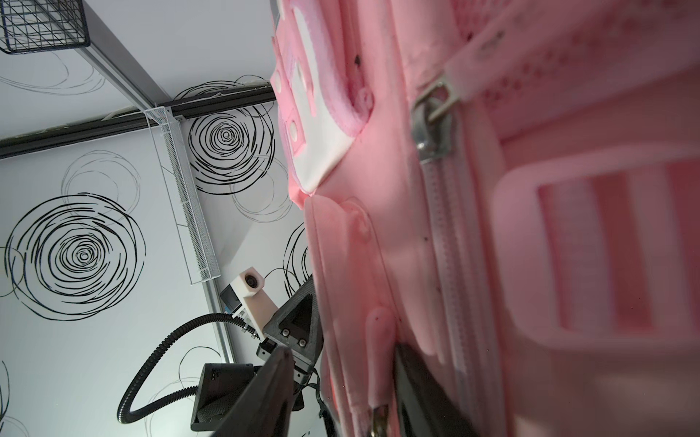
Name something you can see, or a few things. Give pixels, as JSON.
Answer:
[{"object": "bag", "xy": [416, 234]}]

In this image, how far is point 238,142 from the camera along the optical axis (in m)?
0.766

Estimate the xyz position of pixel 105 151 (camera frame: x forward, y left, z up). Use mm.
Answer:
(699, 677, 177)

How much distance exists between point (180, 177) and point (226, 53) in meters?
0.337

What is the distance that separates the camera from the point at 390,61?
0.067m

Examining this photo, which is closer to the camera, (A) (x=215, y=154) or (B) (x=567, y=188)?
(B) (x=567, y=188)

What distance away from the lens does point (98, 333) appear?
0.643m

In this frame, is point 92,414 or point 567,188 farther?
point 92,414

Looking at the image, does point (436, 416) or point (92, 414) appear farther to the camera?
point (92, 414)

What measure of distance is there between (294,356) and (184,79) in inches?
29.75

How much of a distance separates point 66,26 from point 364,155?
18.26 inches

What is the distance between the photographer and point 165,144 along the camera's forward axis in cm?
67.9

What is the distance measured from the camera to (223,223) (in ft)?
2.389

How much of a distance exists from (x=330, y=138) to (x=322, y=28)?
0.113 ft

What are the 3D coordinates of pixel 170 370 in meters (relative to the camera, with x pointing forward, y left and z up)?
(0.657, 0.461, -0.388)

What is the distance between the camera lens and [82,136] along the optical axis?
67.7 centimetres

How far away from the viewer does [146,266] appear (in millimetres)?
680

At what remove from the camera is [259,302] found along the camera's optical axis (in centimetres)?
31.4
